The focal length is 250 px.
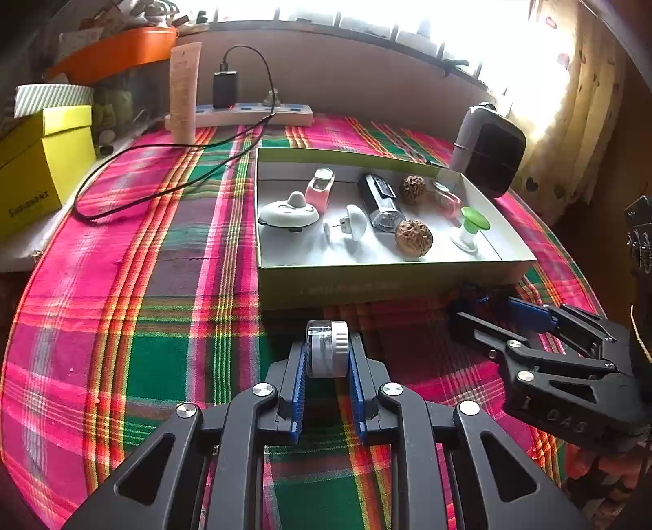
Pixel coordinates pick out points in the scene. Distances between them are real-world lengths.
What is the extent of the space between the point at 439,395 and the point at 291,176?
216mm

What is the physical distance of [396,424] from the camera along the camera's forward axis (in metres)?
0.064

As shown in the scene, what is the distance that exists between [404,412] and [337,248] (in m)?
0.130

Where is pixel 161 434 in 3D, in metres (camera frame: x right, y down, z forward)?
(-0.046, 0.044, 0.049)

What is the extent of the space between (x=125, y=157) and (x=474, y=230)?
0.433 m

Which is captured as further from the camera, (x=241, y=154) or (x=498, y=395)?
(x=241, y=154)

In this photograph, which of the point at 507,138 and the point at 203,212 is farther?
the point at 507,138

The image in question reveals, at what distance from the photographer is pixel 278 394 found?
75 millimetres

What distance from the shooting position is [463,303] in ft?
0.481

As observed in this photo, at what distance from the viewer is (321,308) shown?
145 mm

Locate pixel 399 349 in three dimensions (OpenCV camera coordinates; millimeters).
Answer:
(42, 42, 137)

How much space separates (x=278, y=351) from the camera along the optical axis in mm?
125

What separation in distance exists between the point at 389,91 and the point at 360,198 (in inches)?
18.42

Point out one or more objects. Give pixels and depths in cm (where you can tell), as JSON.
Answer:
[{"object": "black cable", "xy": [162, 183]}, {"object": "green box", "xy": [378, 285], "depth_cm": 14.0}]

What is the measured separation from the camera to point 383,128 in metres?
0.457

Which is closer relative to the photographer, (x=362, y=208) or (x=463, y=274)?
(x=463, y=274)

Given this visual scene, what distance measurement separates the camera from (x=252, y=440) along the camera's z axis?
0.054 meters

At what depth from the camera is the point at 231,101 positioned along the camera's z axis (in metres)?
0.325
